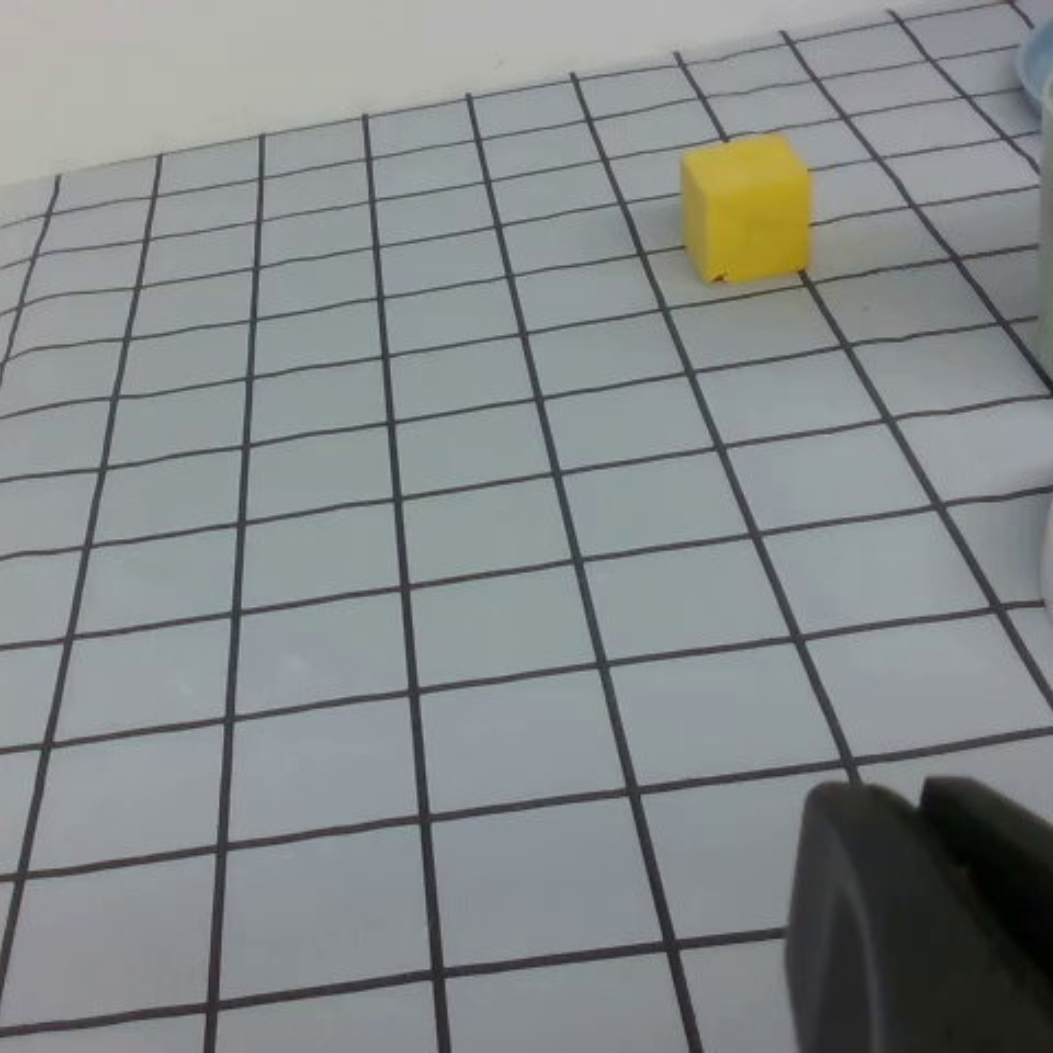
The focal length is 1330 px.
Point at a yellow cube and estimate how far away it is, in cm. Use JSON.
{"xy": [749, 185], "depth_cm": 45.4}
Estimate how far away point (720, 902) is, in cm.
29.4
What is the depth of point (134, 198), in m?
0.623
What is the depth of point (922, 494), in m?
0.378
